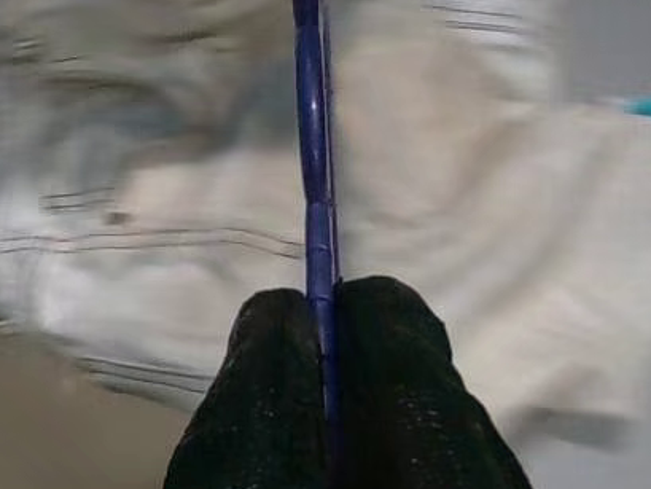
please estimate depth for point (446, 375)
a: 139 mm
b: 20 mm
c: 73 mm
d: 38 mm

c

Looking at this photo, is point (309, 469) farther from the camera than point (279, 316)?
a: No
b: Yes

a

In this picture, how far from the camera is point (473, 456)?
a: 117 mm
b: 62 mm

b

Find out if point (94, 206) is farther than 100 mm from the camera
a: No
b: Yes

b

